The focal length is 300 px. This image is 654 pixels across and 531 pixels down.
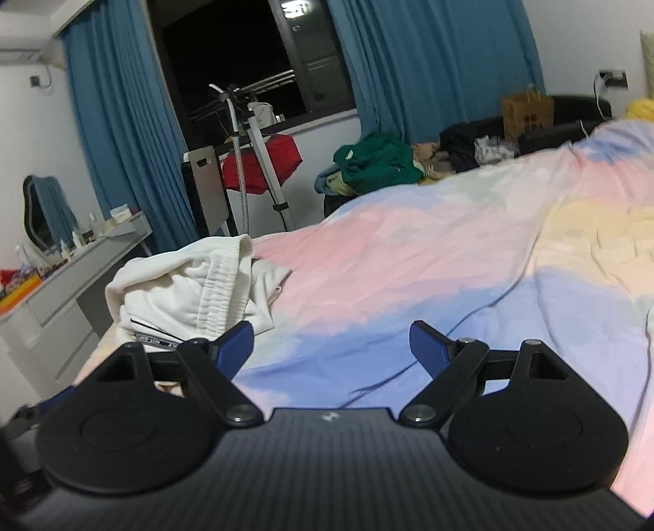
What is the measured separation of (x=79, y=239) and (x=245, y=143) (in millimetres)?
1379

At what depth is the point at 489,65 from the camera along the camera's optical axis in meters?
1.34

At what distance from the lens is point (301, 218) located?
74.23 inches

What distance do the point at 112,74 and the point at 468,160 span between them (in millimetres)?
2429

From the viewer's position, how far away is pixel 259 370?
0.32 m

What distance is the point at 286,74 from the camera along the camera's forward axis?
5.820 ft

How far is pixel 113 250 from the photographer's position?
1.47 m

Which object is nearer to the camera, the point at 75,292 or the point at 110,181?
the point at 75,292

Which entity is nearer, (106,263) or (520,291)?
(520,291)

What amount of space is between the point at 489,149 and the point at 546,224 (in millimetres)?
947

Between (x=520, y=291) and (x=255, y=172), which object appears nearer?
(x=520, y=291)

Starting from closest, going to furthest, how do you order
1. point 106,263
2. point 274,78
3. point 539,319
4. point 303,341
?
point 539,319, point 303,341, point 106,263, point 274,78

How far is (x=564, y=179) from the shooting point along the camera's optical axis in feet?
1.70

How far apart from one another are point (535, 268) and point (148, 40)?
8.251 feet

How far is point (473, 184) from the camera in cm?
62.0

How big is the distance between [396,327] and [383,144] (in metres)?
1.25

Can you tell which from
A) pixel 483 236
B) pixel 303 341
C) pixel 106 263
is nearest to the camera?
pixel 303 341

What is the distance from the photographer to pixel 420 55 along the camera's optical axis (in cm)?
135.2

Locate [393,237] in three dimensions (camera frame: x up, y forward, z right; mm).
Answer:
(39, 521, 102)

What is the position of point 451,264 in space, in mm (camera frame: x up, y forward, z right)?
(-7, 424, 170)

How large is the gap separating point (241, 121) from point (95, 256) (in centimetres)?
108.8

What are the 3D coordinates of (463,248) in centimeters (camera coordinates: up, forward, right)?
(1.9, 44.8, 20.1)

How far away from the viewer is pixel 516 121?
126.9cm
